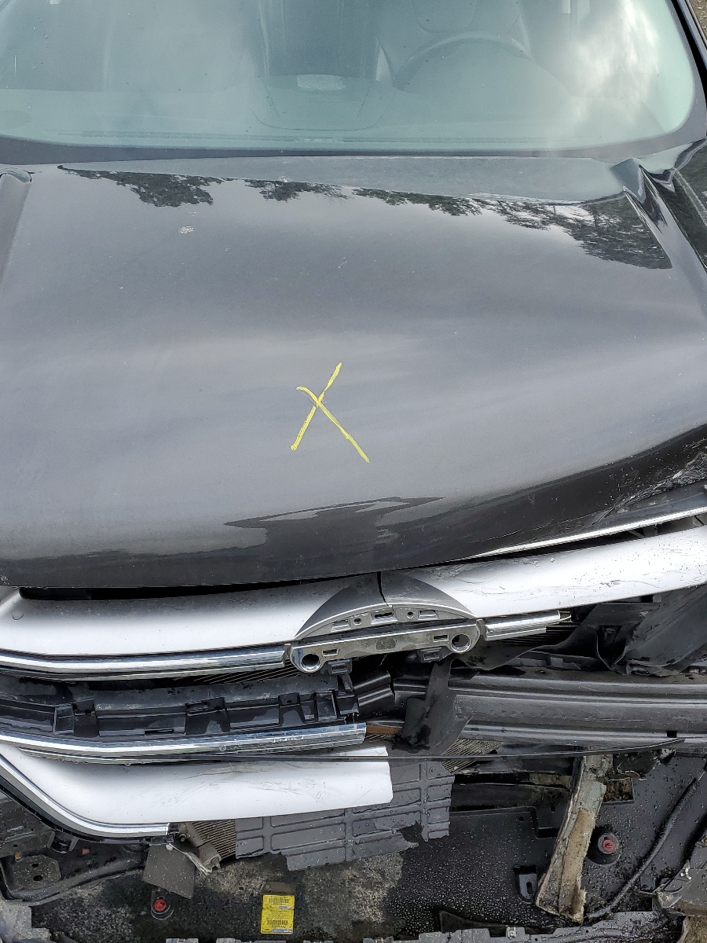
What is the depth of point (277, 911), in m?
1.44
